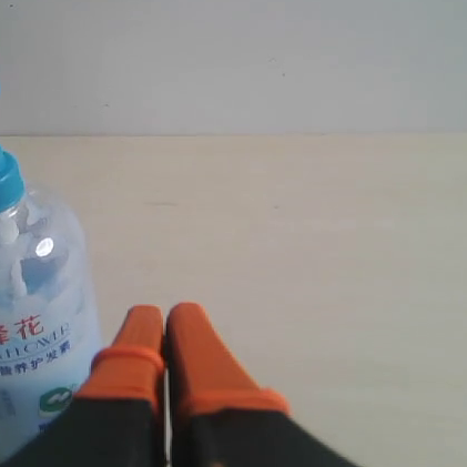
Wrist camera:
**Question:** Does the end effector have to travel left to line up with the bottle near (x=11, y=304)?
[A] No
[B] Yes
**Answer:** [B]

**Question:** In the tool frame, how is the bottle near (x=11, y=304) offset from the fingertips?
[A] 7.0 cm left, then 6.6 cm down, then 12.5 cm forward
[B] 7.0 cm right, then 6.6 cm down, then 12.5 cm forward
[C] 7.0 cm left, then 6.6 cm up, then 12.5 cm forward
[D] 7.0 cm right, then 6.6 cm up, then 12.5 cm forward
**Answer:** [A]

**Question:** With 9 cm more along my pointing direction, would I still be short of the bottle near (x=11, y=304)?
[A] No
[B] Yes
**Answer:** [B]

